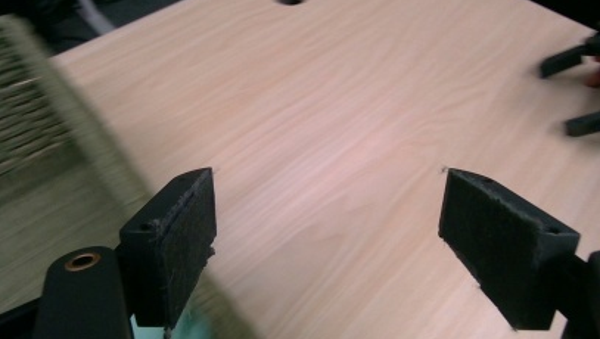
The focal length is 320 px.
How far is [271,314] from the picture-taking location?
232 millimetres

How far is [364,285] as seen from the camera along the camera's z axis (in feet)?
0.799

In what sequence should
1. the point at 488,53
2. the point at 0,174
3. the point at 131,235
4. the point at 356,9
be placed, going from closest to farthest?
the point at 131,235
the point at 0,174
the point at 488,53
the point at 356,9

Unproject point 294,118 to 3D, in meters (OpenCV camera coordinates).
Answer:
(-0.006, -0.052, 0.325)

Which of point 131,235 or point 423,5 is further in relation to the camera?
point 423,5

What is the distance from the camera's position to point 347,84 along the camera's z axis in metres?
0.352

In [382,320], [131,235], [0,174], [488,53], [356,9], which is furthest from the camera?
[356,9]

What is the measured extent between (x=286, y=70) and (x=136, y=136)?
173 millimetres

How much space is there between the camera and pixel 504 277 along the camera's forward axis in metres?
0.075

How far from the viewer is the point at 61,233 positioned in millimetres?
252

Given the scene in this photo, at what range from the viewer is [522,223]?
7.0 cm

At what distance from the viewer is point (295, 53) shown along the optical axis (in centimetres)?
37.6

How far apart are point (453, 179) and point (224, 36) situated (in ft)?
1.200

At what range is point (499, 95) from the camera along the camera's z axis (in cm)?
35.1

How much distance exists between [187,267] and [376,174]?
9.31 inches

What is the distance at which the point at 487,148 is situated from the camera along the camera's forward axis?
313 mm

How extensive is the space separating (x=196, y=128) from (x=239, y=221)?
0.110 metres

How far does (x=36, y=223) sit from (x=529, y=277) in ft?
1.058

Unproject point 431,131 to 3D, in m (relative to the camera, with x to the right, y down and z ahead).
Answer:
(0.132, -0.038, 0.321)

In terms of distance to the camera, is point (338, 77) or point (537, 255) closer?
point (537, 255)

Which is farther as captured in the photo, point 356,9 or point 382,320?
point 356,9

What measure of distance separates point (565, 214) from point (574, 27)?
29.6 centimetres

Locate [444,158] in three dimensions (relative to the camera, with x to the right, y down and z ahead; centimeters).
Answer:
(13.8, -1.1, 30.4)
